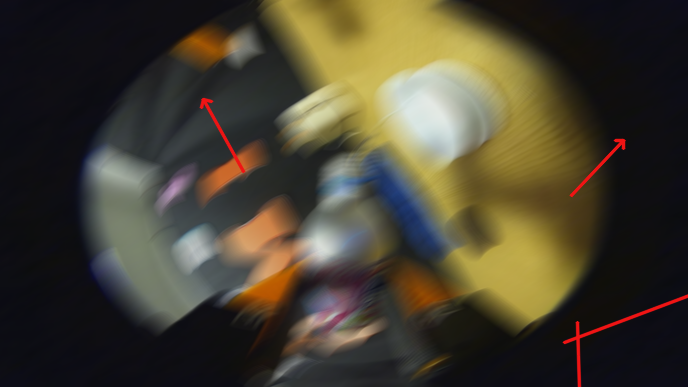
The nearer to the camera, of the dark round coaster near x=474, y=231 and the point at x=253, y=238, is the dark round coaster near x=474, y=231.
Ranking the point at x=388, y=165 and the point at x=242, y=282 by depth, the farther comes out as the point at x=242, y=282.
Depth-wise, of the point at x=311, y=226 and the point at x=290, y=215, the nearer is the point at x=311, y=226.
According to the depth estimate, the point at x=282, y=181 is 607mm from the camera.
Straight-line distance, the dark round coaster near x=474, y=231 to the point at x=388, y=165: 264mm.
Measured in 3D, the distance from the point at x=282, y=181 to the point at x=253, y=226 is 223mm.
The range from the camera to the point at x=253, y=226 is 567mm.
